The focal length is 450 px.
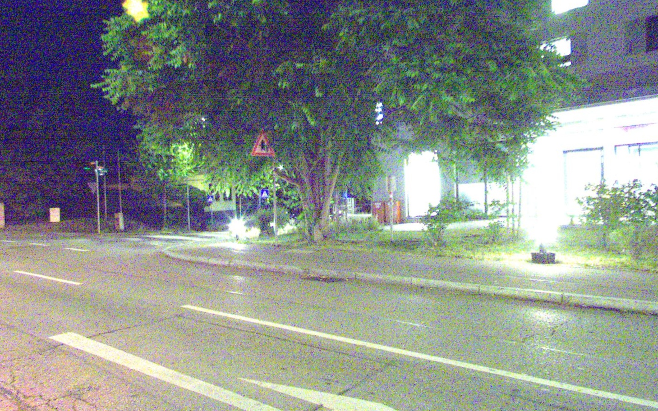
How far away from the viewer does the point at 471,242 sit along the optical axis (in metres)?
12.1

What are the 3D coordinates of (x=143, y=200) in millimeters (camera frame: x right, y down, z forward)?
(-16069, -376, 37569)

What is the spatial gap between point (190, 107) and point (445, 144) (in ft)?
24.8

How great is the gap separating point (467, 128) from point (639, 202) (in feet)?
13.3

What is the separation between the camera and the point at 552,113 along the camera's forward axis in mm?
11614

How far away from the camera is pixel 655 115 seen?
701 inches

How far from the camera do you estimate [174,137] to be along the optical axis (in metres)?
14.1

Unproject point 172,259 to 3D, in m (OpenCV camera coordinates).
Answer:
(-4.29, 1.44, 11.93)

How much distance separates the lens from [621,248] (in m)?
10.7

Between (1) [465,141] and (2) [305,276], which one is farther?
(1) [465,141]

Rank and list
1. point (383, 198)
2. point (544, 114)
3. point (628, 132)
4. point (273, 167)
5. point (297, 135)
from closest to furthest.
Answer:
point (297, 135), point (544, 114), point (273, 167), point (628, 132), point (383, 198)

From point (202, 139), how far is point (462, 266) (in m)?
8.93

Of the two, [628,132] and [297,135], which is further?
[628,132]

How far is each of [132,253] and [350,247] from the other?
24.0ft

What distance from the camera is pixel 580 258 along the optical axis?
9.45 metres

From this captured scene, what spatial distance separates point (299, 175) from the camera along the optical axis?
13.8m

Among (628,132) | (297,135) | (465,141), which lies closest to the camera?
(297,135)

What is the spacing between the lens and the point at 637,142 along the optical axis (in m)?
18.3

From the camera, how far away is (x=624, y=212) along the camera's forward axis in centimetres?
1060

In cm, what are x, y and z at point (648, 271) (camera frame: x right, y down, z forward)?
(520, 106, 797)

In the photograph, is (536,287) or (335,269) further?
(335,269)

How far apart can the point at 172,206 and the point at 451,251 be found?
30.9m

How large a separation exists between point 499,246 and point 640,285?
4399 millimetres
